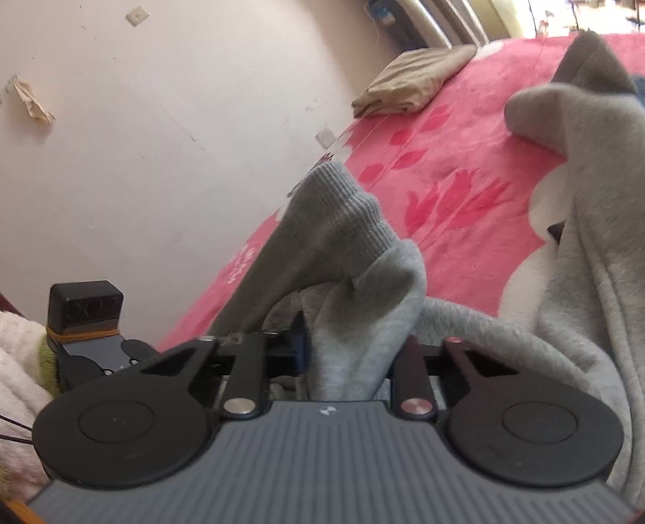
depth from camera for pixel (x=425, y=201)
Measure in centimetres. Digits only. 35.0
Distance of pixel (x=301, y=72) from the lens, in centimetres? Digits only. 109.4
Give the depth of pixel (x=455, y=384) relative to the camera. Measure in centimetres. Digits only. 7.3
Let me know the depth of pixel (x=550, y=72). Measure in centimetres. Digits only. 29.7
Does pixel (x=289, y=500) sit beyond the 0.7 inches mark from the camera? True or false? true
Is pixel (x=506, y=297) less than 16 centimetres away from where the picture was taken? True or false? false
